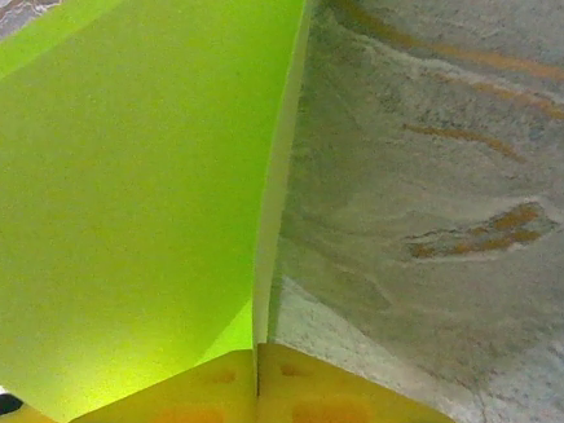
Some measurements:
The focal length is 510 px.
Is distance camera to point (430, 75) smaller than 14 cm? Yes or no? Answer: Yes
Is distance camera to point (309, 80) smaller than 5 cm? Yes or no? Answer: No
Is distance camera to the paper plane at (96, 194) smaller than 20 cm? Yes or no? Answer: Yes
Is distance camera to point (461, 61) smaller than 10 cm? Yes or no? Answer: Yes
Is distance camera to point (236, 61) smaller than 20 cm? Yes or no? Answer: Yes
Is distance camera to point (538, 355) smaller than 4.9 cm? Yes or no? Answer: No
